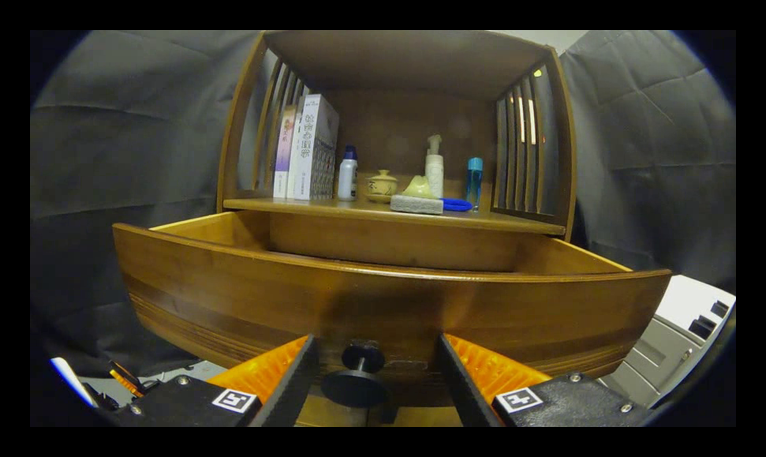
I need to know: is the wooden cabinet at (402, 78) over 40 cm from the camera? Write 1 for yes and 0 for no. 1
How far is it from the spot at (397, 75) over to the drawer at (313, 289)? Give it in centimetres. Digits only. 61.3
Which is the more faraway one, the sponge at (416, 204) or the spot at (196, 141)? spot at (196, 141)
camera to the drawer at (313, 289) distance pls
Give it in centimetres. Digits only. 13.8
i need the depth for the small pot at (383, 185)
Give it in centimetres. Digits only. 55.1
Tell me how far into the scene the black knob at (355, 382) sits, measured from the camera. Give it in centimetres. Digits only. 10.7
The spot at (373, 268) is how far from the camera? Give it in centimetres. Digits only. 13.6
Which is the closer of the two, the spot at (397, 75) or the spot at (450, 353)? spot at (450, 353)
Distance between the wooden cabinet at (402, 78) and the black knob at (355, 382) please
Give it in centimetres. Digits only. 67.8
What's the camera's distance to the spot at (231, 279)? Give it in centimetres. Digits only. 14.2
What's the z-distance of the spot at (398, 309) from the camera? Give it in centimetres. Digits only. 13.7
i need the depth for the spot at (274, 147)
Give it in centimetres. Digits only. 48.5
